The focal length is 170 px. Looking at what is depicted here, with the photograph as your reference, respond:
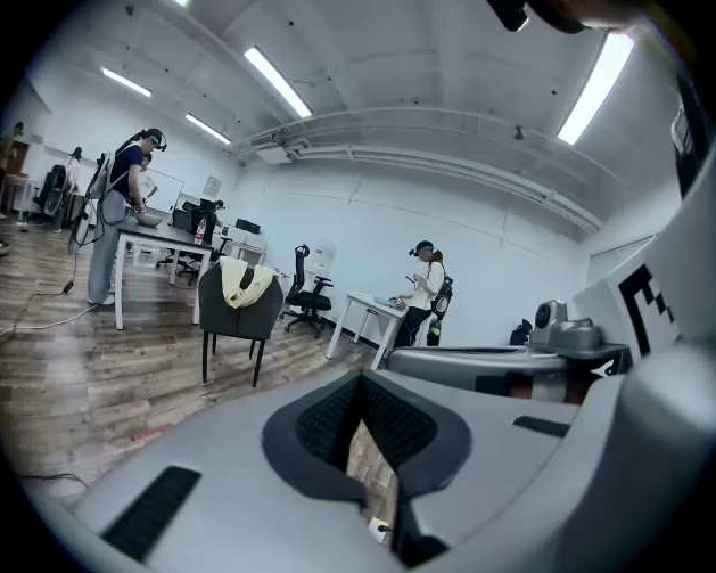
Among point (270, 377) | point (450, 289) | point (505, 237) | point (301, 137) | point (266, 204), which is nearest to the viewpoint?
point (270, 377)

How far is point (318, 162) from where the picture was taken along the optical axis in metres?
3.19

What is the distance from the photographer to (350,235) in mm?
2721

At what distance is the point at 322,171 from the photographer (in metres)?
3.11

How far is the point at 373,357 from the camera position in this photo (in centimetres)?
213.2

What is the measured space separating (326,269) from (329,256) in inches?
8.35

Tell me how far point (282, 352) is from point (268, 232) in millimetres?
2937

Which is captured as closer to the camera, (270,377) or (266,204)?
(270,377)

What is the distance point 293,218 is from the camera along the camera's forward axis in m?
3.22

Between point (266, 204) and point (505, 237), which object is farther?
point (266, 204)

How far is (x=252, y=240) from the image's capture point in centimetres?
307.0

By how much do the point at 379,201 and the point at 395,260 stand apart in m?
1.04

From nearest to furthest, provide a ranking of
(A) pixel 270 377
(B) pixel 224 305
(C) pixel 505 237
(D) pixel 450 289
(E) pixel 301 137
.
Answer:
(B) pixel 224 305 → (A) pixel 270 377 → (D) pixel 450 289 → (C) pixel 505 237 → (E) pixel 301 137

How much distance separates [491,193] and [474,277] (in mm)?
1370

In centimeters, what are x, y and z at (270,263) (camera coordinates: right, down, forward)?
(-180.7, -47.3, 331.6)

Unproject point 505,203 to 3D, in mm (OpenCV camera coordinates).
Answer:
(2182, -1237, 1932)

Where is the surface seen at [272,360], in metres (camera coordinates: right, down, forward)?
(-0.730, 0.633, 1.317)

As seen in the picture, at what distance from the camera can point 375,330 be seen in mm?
2446

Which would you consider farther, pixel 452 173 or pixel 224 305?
pixel 452 173

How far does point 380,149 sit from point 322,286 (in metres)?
2.06

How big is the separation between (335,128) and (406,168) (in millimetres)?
1439

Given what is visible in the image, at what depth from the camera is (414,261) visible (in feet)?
7.62

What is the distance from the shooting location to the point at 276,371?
1196 mm
